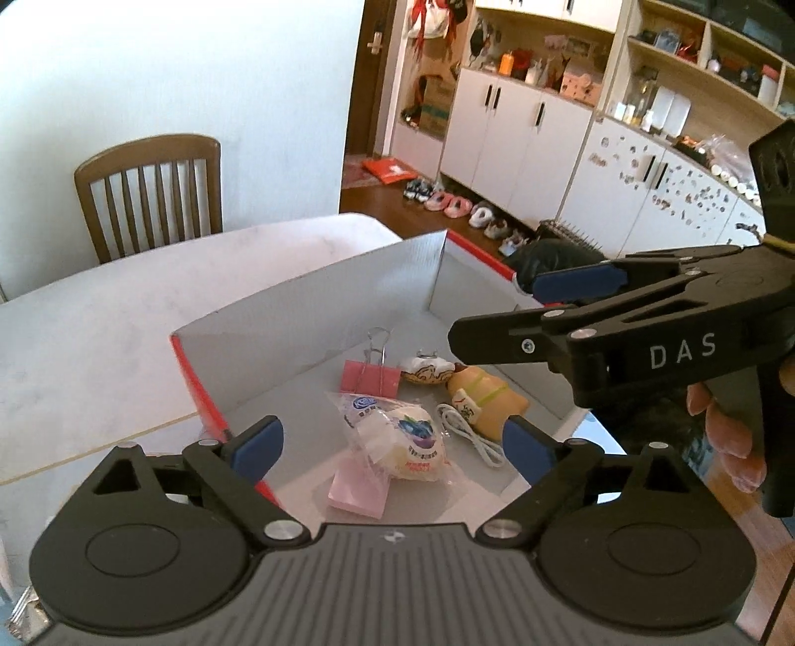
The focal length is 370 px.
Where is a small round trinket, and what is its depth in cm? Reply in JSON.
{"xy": [427, 370], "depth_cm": 31.6}
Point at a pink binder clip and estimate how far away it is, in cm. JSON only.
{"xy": [369, 376], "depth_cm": 33.0}
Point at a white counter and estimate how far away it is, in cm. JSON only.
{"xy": [123, 308], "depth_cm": 36.3}
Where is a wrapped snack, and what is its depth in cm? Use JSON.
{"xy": [398, 437], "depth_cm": 24.7}
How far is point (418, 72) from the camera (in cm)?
241.7
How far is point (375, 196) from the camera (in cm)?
243.4
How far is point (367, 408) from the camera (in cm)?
26.5
